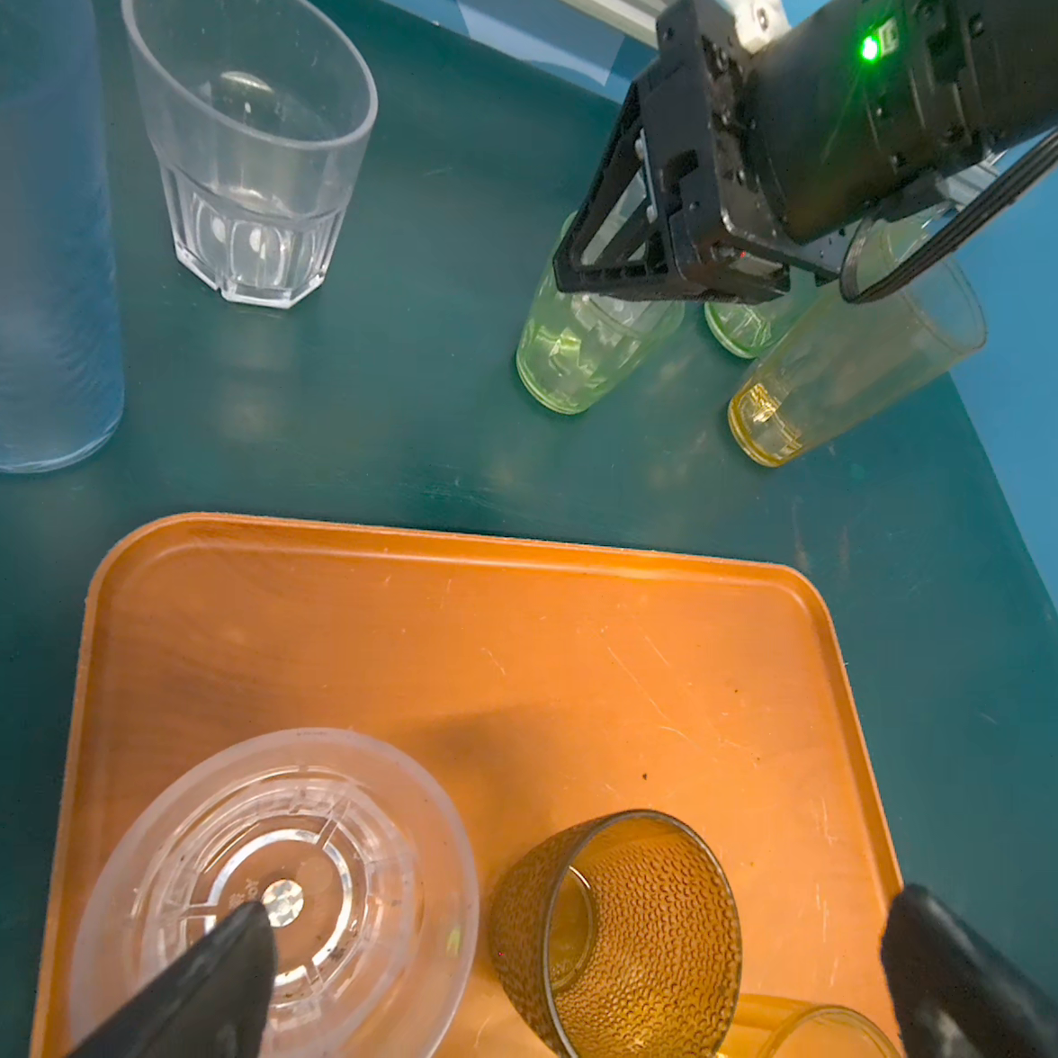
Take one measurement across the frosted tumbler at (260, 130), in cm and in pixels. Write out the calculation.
Physical span ≈ 8.3 cm
Edge pixels: (157, 154), (376, 105)
Span in pixels = sqrt((376 - 157)^2 + (154 - 105)^2) = 224 px
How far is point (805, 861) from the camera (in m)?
0.323
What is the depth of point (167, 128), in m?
0.214
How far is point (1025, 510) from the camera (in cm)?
62.7
